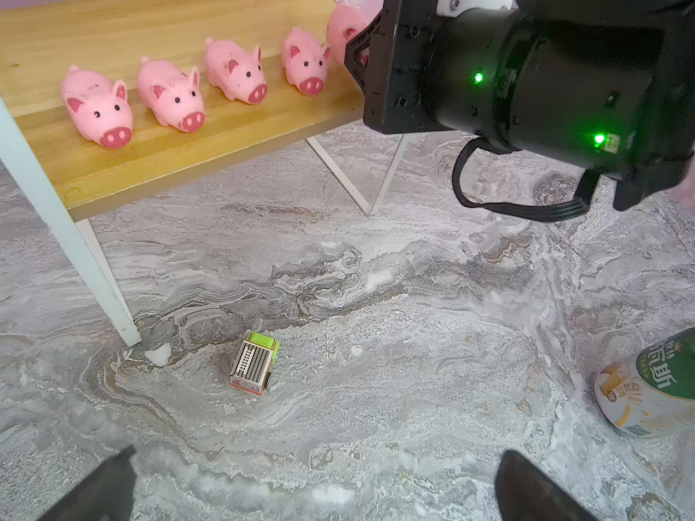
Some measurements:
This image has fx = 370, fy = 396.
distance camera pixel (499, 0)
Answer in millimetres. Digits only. 205
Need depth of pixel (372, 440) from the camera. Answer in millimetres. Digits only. 321
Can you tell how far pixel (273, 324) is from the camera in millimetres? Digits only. 353
